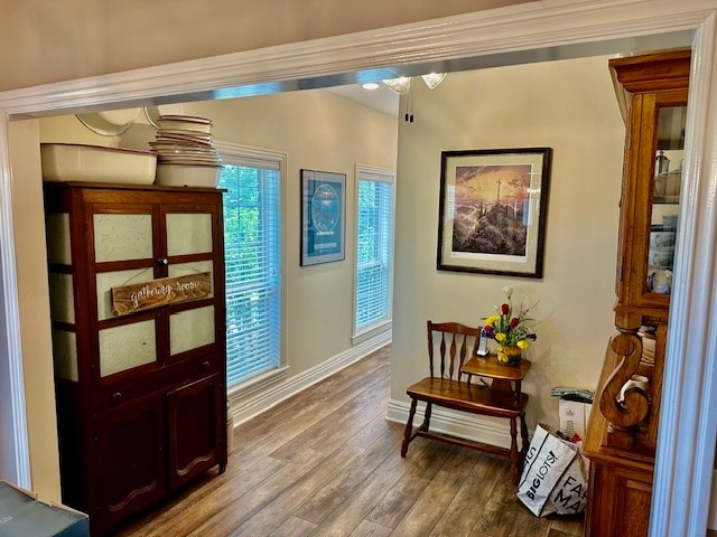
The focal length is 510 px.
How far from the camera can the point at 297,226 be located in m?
4.38

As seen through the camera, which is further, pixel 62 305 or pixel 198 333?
pixel 198 333

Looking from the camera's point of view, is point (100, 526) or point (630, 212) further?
point (100, 526)

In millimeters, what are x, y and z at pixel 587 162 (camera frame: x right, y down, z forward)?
(1403, -648, 3104)

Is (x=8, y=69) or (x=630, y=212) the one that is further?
(x=8, y=69)

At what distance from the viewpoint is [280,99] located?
4039 mm

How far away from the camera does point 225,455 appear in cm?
313

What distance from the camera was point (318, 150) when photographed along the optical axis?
4.59 meters

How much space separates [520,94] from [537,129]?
0.83 feet

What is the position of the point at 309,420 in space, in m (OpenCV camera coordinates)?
(-0.38, 1.19, 3.99)

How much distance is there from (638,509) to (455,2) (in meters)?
1.50

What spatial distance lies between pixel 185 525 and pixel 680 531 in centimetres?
237

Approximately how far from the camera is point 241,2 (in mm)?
1403

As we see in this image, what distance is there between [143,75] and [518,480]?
2920 mm

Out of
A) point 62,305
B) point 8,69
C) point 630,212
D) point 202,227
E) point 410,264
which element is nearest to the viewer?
point 630,212

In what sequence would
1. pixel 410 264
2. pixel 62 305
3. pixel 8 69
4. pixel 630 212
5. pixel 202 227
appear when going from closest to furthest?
pixel 630 212, pixel 8 69, pixel 62 305, pixel 202 227, pixel 410 264

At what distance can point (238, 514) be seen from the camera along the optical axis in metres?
2.74

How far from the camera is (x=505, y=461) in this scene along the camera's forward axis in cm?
339

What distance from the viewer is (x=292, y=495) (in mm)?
2938

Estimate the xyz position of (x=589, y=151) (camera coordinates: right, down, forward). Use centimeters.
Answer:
(141, -71, 309)

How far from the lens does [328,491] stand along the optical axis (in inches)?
117

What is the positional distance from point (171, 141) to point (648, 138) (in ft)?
7.40

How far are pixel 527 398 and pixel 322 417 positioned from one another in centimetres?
163
